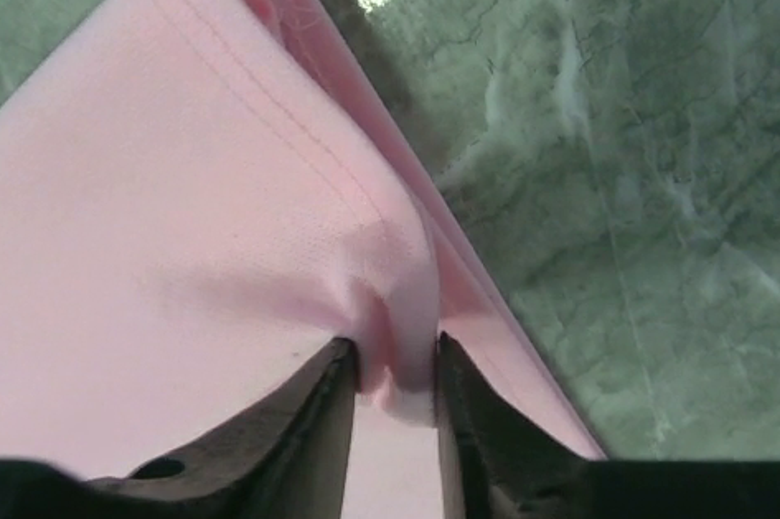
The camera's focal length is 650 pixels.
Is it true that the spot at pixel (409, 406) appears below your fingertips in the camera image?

yes

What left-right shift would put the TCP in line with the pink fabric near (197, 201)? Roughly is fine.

left 0.05 m

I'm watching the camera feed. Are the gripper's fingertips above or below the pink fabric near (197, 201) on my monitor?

below

